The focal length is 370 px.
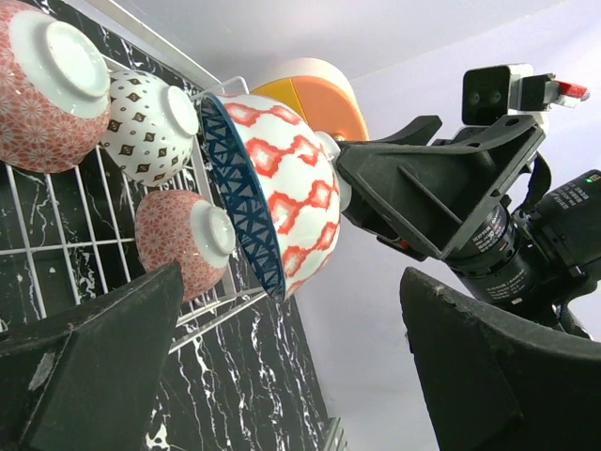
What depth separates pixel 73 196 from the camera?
13.05 inches

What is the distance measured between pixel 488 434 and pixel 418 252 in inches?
5.55

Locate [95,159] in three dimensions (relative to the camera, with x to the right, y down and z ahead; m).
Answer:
(-0.200, -0.069, 0.369)

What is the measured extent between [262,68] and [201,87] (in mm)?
130

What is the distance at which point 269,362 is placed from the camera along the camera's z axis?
0.606m

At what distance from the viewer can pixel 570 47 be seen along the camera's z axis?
0.725 metres

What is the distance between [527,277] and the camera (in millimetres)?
276

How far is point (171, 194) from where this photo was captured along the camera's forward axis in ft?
1.143

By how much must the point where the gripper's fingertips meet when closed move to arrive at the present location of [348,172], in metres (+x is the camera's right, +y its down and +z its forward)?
(0.030, -0.047, 0.037)

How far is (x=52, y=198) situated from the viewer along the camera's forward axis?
0.306 m

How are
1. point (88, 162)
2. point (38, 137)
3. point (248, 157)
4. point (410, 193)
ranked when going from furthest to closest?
point (88, 162)
point (38, 137)
point (410, 193)
point (248, 157)

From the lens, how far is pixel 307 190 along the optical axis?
6.15 inches

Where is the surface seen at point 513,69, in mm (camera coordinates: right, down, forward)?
(151, -109, 250)

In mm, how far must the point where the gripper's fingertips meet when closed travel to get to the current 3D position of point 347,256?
708

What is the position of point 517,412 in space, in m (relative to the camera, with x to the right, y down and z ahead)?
(0.043, 0.035, 0.070)

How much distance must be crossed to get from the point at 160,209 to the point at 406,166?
0.742 ft

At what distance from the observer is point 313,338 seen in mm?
866

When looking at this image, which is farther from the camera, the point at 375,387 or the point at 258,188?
the point at 375,387

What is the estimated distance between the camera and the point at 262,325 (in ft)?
2.043

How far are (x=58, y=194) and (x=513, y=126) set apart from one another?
0.349m

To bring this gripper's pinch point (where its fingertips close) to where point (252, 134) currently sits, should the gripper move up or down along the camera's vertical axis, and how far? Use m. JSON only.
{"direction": "up", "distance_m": 0.056}

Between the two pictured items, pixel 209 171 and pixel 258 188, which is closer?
pixel 258 188

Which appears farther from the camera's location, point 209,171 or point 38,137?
point 209,171

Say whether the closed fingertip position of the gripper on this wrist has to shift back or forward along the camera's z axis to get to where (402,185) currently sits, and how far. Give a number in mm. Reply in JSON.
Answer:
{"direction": "forward", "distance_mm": 53}

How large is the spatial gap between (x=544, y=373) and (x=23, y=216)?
33.5 cm

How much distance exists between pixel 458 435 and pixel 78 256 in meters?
0.321

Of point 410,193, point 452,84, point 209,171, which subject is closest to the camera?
point 410,193
